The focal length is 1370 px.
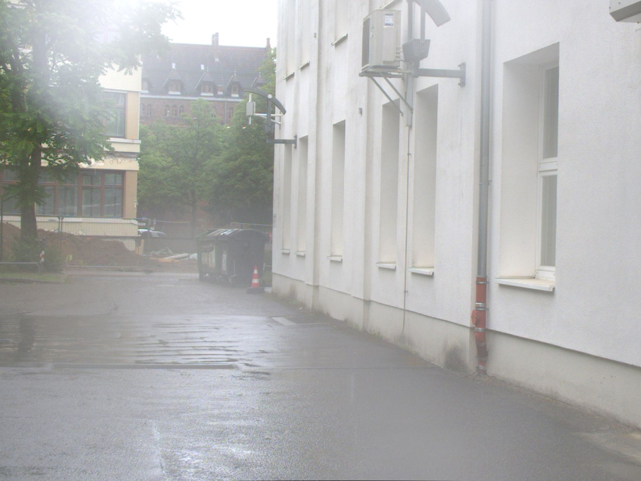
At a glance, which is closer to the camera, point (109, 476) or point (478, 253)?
point (109, 476)

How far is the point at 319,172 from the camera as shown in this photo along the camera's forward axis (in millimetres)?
25280

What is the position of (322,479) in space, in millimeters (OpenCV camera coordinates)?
(11, 1541, 8912)

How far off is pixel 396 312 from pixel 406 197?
1.70m

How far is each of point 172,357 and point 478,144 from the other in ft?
15.7

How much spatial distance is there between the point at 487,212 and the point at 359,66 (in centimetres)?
778

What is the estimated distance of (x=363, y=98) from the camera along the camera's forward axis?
21.9 m

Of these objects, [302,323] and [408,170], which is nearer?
[408,170]

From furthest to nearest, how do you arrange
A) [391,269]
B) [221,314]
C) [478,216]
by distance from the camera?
[221,314] > [391,269] > [478,216]

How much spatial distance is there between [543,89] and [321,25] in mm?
13313

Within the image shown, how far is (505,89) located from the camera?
14.6 m

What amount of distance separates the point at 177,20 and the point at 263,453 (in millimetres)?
35380

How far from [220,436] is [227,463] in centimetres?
101

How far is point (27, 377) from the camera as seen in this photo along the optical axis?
14.5 metres

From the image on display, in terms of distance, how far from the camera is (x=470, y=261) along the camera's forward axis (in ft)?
50.6

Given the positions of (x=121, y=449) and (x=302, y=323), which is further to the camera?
(x=302, y=323)

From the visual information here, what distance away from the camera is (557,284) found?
1402 centimetres

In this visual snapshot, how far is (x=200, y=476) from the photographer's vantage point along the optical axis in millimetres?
8737

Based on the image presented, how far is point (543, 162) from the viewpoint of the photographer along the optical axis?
14393 millimetres

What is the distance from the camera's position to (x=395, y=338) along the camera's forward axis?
19072 millimetres

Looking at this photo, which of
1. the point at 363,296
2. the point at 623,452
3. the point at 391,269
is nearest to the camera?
the point at 623,452

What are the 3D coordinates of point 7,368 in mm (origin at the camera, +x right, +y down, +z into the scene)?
(-3441, 1392, 15108)

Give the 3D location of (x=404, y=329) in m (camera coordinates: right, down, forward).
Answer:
(1.14, 1.20, 18.57)
